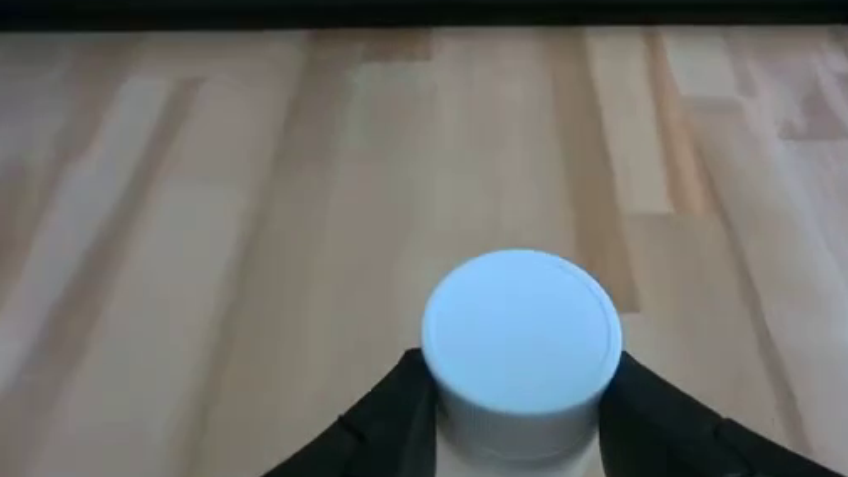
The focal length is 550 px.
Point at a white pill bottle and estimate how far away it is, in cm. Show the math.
Position in the image: (521, 383)
Edges: (439, 393), (603, 393)
Span in pixels = 603 - 439 = 164 px
Real span ≈ 2.7 cm
Distance from the camera = focal length × real span / span in pixels = 550 × 2.7 / 164 = 9.1 cm
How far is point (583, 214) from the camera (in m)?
0.24
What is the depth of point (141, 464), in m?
0.19
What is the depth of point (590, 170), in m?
0.26
